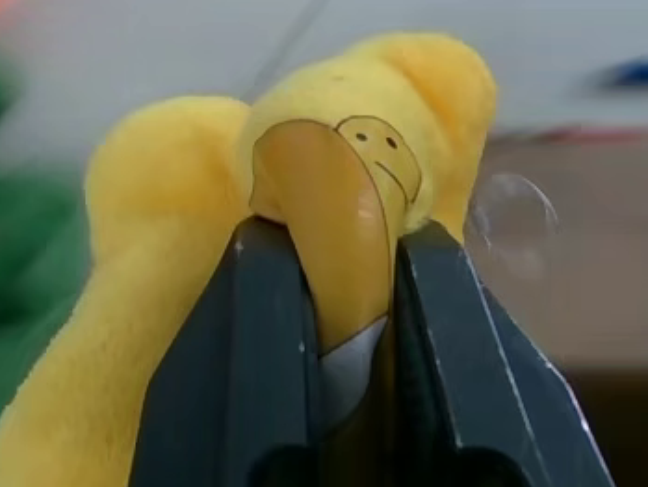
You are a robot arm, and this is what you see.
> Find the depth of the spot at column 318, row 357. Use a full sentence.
The camera is separated from the spot at column 318, row 357 by 7.0 centimeters.
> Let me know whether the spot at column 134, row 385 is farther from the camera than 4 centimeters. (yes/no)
yes
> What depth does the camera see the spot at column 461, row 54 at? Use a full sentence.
The spot at column 461, row 54 lies at roughly 12.1 centimeters from the camera.
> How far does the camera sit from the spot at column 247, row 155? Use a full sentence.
Looking through the camera, the spot at column 247, row 155 is about 9.0 centimeters away.
